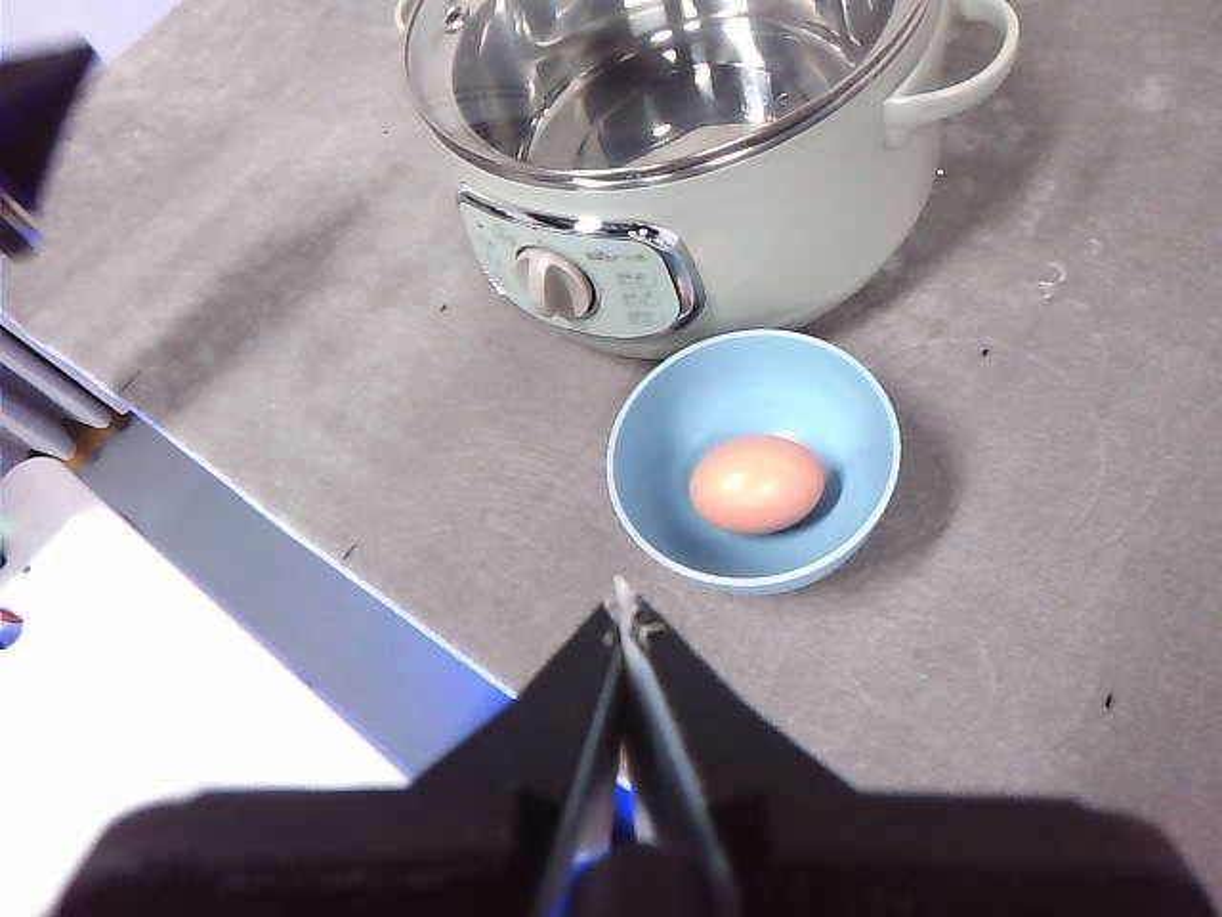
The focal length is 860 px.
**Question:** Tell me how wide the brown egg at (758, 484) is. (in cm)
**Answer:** 5.8cm

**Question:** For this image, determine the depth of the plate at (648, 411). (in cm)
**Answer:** Close to 38.2cm.

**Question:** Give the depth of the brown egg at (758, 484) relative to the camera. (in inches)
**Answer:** The brown egg at (758, 484) sits about 14.4in away.

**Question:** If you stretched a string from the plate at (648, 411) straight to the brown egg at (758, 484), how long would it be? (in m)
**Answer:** Straight line: 0.059m.

